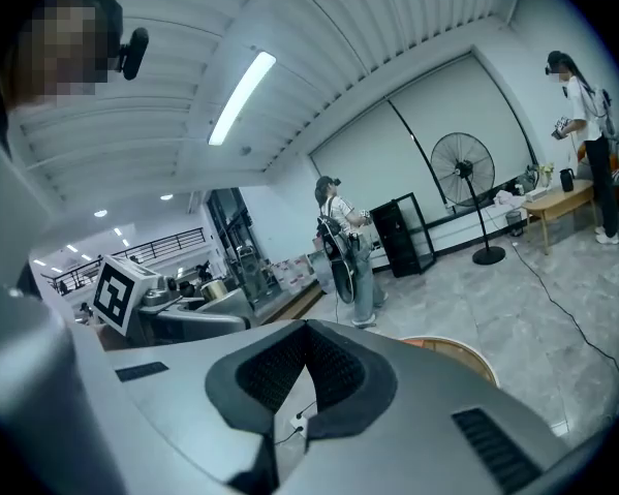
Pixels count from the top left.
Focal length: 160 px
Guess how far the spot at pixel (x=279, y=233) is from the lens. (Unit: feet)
12.8 ft.
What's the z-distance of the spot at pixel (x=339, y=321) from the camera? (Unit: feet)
5.9 ft.
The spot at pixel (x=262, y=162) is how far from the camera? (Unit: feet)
10.1 ft.
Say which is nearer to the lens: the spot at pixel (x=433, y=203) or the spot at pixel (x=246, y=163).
The spot at pixel (x=433, y=203).
